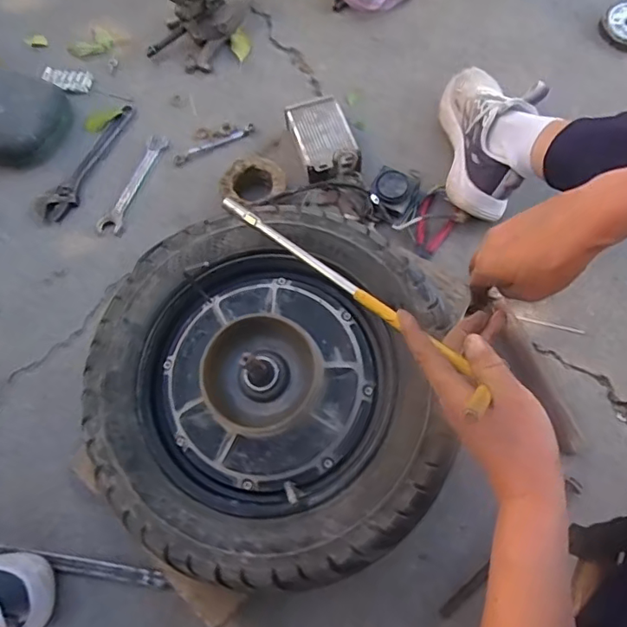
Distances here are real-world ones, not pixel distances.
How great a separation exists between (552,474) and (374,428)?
0.670 ft

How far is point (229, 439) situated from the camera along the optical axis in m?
0.531

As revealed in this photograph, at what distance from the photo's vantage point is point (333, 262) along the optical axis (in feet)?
1.858

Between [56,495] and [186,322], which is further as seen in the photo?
[56,495]

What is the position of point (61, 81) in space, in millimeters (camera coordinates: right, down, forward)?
(-427, -392, 902)

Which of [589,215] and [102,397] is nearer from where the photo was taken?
[589,215]

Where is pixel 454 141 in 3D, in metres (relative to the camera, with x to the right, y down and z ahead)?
(0.210, -0.256, 0.793)

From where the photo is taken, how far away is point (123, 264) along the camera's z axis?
0.794 meters

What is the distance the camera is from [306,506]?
1.655 feet

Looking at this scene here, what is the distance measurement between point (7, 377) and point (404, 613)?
1.983 feet

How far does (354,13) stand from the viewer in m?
0.930

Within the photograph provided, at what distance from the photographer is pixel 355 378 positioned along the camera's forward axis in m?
0.539

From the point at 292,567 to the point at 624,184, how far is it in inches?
16.09

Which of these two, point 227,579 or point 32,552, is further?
point 32,552

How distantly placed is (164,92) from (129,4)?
0.216 metres

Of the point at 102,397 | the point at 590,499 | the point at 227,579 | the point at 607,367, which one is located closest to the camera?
the point at 227,579

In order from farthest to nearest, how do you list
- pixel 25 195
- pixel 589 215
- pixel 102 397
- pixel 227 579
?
pixel 25 195 > pixel 102 397 > pixel 227 579 > pixel 589 215

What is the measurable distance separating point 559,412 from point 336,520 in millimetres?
347

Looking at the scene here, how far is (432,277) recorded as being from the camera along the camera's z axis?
0.643 meters

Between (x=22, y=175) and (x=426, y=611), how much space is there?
2.763 feet

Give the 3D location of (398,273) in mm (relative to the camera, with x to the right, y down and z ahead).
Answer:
(88, -42, 552)

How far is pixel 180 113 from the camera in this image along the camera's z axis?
0.883 meters

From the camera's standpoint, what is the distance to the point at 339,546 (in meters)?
0.482
